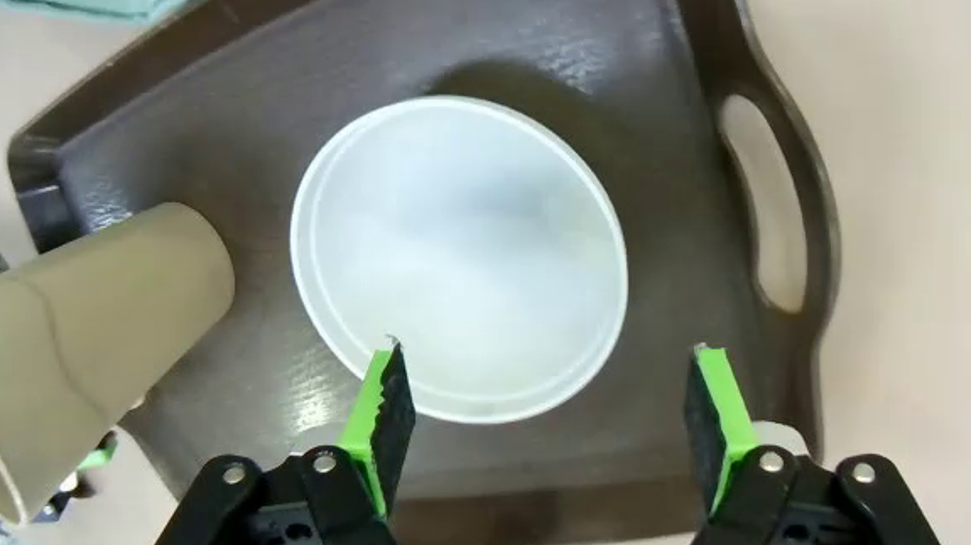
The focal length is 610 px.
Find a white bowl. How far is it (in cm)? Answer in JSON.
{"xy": [455, 230], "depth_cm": 23.8}
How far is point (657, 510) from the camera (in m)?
0.266
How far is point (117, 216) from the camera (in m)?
0.288
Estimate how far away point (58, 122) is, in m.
0.259
